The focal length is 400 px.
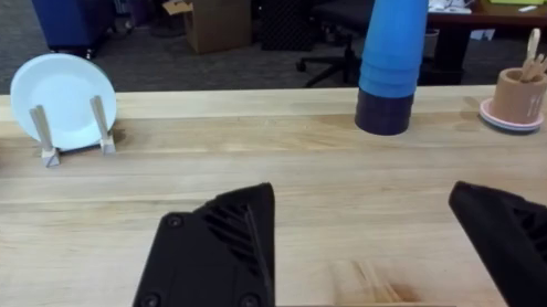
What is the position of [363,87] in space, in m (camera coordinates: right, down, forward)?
(0.118, -0.087, 0.535)

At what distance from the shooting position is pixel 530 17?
51.79 inches

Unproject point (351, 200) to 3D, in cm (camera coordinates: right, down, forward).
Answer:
(8.6, 5.2, 44.0)

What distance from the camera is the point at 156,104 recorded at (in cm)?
62.7

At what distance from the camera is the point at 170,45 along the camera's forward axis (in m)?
3.328

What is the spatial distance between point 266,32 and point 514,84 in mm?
2754

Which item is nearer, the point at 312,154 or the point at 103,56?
the point at 312,154

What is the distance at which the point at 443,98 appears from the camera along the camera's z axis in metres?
0.634

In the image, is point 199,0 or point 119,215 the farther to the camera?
point 199,0

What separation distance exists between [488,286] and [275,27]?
295.5 centimetres

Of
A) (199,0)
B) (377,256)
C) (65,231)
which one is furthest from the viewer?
(199,0)

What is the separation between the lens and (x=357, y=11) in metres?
2.222

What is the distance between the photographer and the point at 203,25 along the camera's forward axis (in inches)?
119.78

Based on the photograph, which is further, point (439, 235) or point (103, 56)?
point (103, 56)

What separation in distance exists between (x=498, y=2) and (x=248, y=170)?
1.376 meters

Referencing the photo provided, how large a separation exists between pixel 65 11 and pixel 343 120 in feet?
9.950

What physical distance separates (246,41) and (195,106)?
2780mm

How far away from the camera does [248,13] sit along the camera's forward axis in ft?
10.335

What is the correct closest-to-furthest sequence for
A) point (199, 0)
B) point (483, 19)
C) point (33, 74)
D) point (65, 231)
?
1. point (65, 231)
2. point (33, 74)
3. point (483, 19)
4. point (199, 0)

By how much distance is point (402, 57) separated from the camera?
0.489 m

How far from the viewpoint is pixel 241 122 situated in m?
0.583

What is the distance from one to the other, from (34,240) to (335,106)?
1.408 ft

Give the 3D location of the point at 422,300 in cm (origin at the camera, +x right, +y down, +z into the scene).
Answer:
(12.5, 12.4, 33.5)
